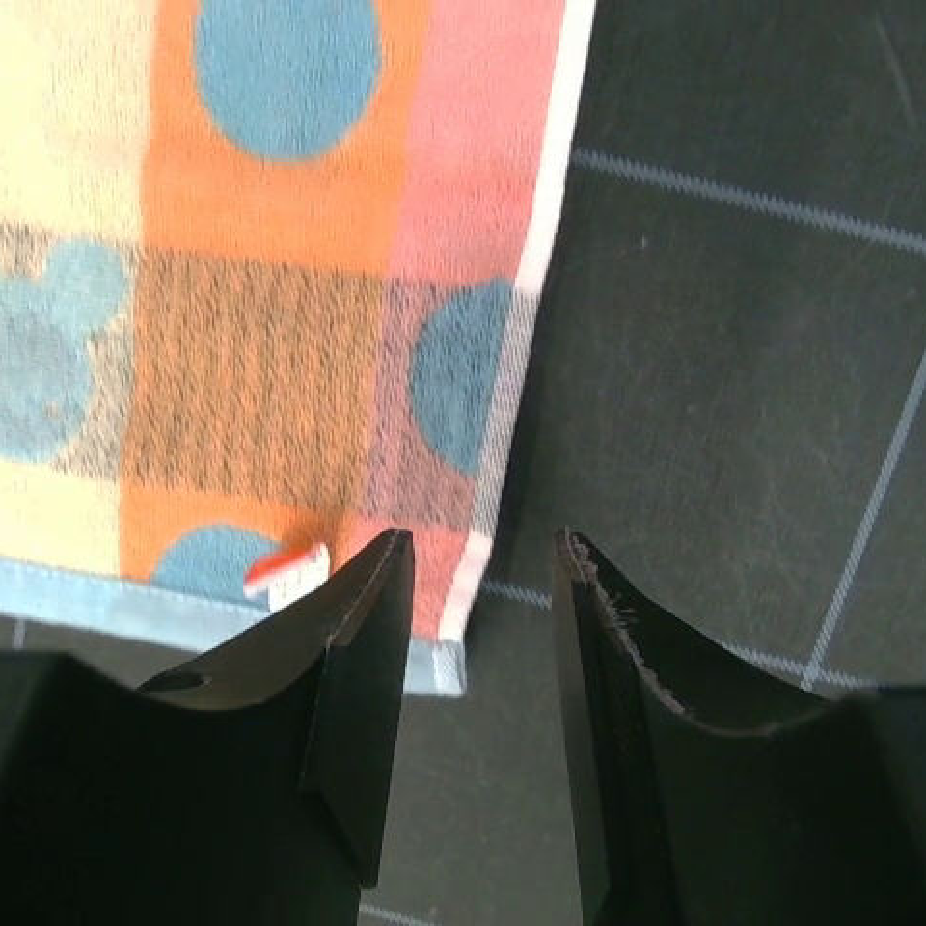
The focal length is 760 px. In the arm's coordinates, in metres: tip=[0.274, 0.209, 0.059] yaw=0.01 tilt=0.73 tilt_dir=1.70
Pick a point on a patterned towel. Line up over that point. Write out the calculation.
Patterned towel: pixel (213, 251)
Where the gripper would land: (497, 511)
Gap right in the image: about -0.068 m
Gap up in the image: about 0.062 m
Image right, in the arm's axes = (cos(yaw), sin(yaw)) = (cos(0.01), sin(0.01)) = (1.000, 0.010)
Image up, in the arm's axes = (-sin(yaw), cos(yaw)) = (-0.010, 1.000)
Move = gap right * image right + gap up * image up = -0.068 * (1.000, 0.010) + 0.062 * (-0.010, 1.000) = (-0.069, 0.061) m
Target = tip + move = (0.274, 0.209) + (-0.069, 0.061) = (0.205, 0.270) m
Distance to move = sqrt((-0.069)^2 + 0.061^2) = 0.092 m
Lined up already (within 0.02 m)? 0.092 >= 0.02, so no
